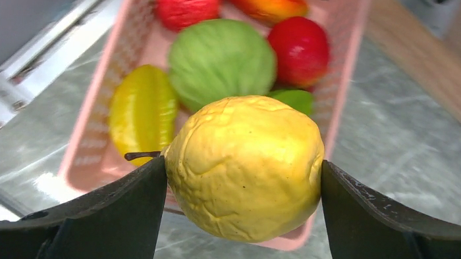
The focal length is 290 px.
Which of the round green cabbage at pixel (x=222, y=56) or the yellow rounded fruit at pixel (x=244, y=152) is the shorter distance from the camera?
The yellow rounded fruit is nearer.
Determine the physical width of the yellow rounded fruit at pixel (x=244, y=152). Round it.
It measures about 7 centimeters.
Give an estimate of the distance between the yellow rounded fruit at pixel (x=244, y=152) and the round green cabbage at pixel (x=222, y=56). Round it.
13 centimeters
